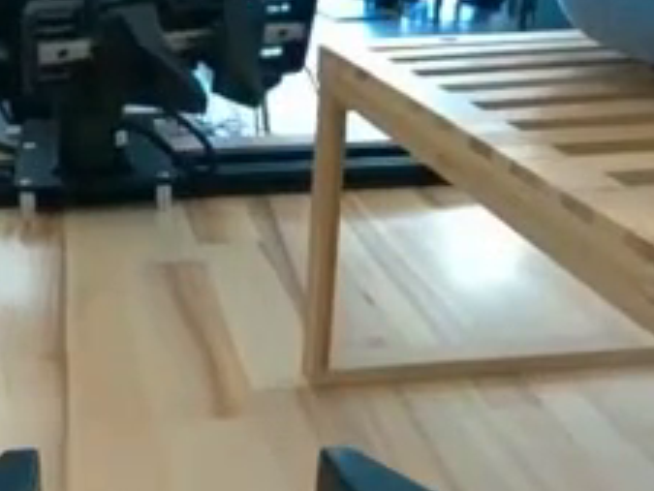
(1) distance camera the spot at pixel 611,376
[cm] Round it. Write numbers in words.
Solution: fifty-three centimetres
(2) distance camera the spot at pixel 303,428
[cm] Round it. Write numbers in words.
Solution: forty-five centimetres
(3) distance camera the spot at pixel 4,149
[cm] Round it. Write numbers in words.
Solution: eighty-six centimetres
(4) distance camera the spot at pixel 469,274
[cm] Round it. Write numbers in words.
Solution: sixty-four centimetres
